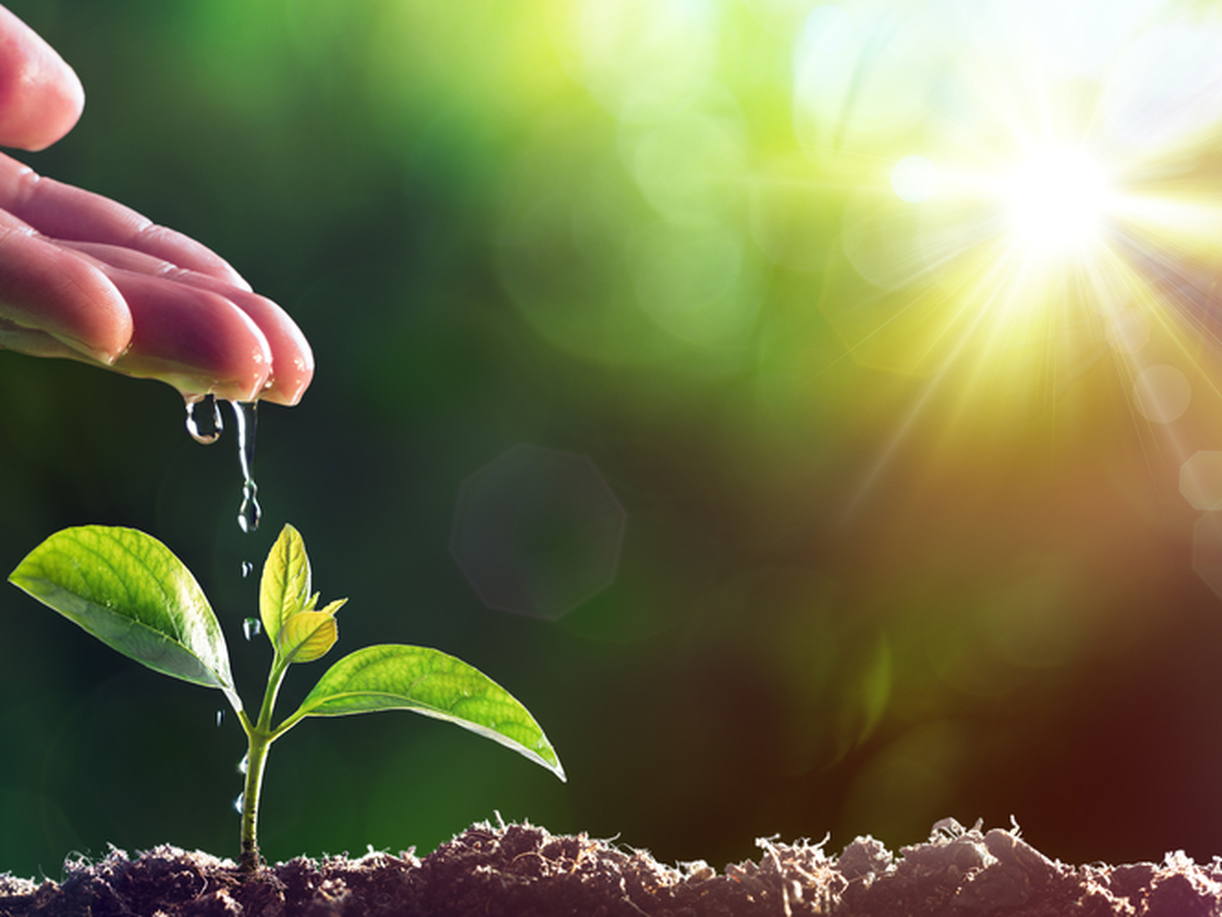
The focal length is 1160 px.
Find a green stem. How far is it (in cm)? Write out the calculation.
Location: (258, 768)
Edges: (243, 870), (276, 654)
Span in the image = sqrt((276 - 243)**2 + (870 - 654)**2) = 219 px
Actual span ~ 4.0 cm
Depth = focal length * actual span / span in the image = 1160 * 4.0 / 219 = 21.2 cm
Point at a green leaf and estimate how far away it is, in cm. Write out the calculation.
Location: (429, 696)
Edges: (324, 673), (545, 733)
Span in the image = sqrt((545 - 324)**2 + (733 - 673)**2) = 229 px
Actual span ~ 3.9 cm
Depth = focal length * actual span / span in the image = 1160 * 3.9 / 229 = 19.8 cm
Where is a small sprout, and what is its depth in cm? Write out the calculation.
Location: (293, 625)
Edges: (23, 564), (558, 757)
Span in the image = sqrt((558 - 23)**2 + (757 - 564)**2) = 569 px
Actual span ~ 10.0 cm
Depth = focal length * actual span / span in the image = 1160 * 10.0 / 569 = 20.4 cm
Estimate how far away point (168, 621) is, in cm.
20.4
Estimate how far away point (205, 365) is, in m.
0.235
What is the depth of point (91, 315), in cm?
22.4
